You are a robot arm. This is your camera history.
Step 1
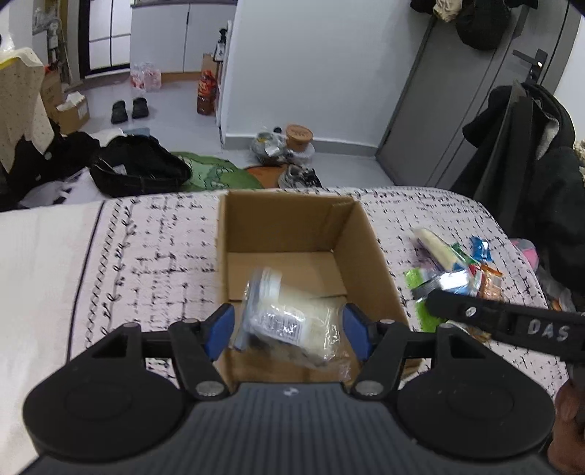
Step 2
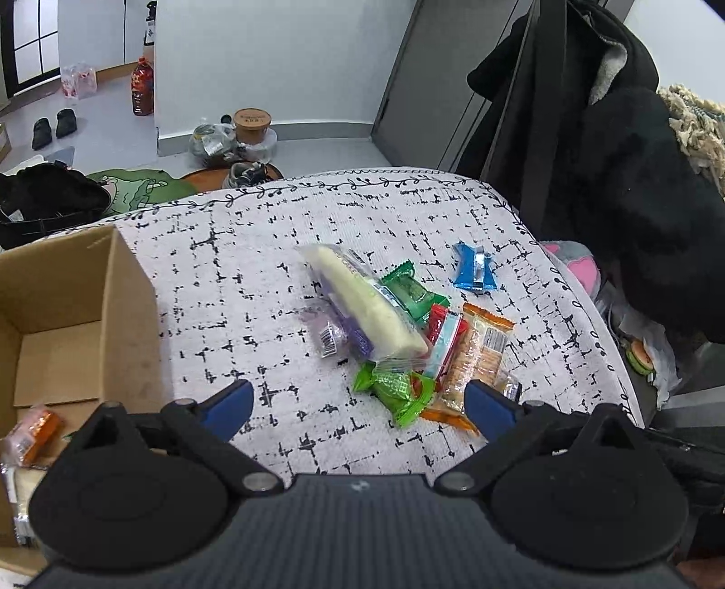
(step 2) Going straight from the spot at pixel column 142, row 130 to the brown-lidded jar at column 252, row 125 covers 607 mm.
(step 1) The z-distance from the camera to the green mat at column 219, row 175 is 1150 mm.
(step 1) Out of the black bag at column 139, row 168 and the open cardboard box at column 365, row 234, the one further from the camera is the black bag.
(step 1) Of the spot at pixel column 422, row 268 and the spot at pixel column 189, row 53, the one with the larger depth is the spot at pixel column 189, row 53.
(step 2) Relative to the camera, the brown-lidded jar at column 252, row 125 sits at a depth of 988 mm.
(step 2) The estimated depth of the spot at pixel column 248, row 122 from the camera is 992 mm.
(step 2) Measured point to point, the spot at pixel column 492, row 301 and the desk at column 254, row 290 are 233 mm apart.
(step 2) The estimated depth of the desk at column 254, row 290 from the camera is 276 mm.
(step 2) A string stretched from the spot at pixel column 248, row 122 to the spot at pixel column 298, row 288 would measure 986 mm.
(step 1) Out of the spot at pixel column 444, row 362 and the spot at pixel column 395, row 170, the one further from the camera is the spot at pixel column 395, row 170.
